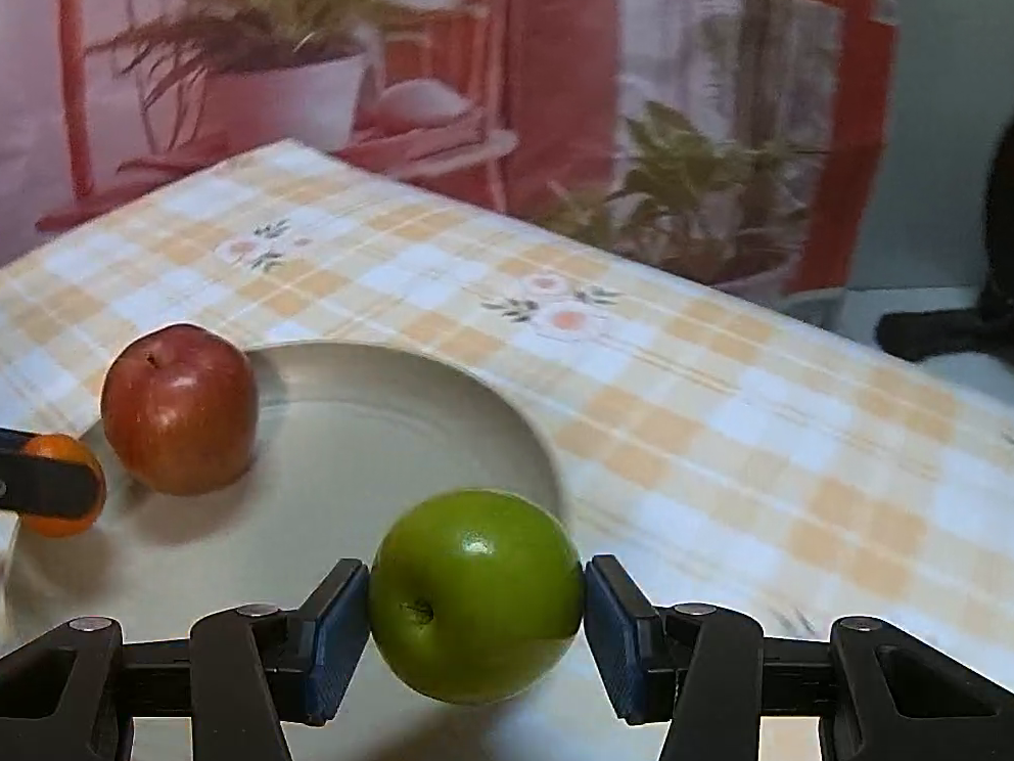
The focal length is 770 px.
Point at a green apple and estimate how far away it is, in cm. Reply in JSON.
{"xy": [475, 608], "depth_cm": 12.3}
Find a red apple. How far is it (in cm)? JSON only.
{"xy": [180, 406], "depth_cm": 24.6}
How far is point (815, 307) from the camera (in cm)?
98.0
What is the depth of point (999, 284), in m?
1.136
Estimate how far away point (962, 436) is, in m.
0.303
